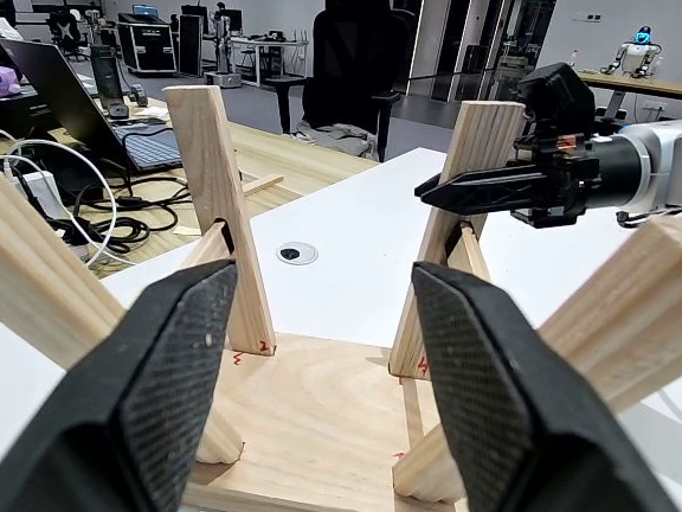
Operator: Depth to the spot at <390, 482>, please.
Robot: It's roughly 0.21 m from the lens.
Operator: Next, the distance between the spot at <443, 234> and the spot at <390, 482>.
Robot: ~0.16 m
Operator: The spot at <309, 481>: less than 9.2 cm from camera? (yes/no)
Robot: no
